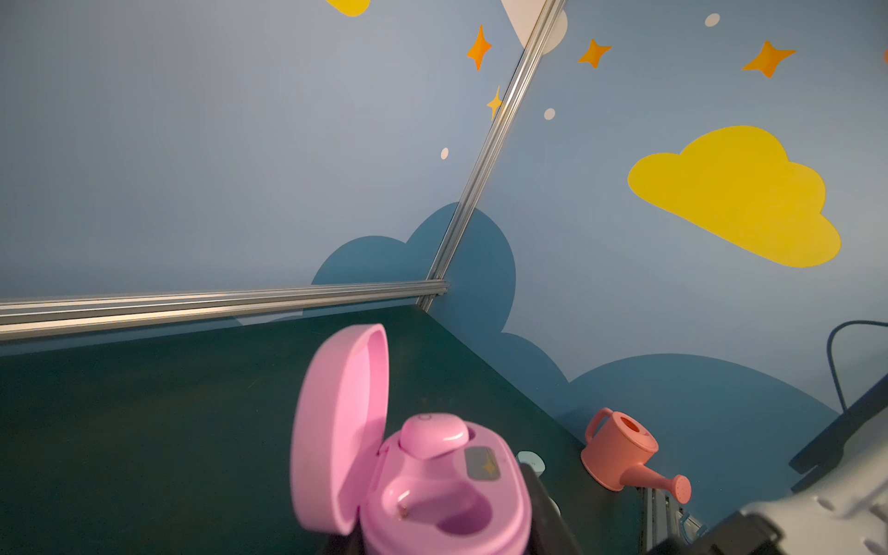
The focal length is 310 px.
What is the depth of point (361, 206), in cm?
61.3
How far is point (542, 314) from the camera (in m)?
0.771
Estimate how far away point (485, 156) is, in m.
0.787
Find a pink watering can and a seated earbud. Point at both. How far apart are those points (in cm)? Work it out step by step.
Pink watering can: at (618, 452), depth ≈ 59.1 cm
Seated earbud: at (433, 434), depth ≈ 9.0 cm
Gap in the image plane ≈ 41.6 cm
Depth gap = 59.1 − 9.0 = 50.1 cm
Total distance = √(gap in the image plane² + depth gap²) = √(41.6² + 50.1²) = 65.1 cm
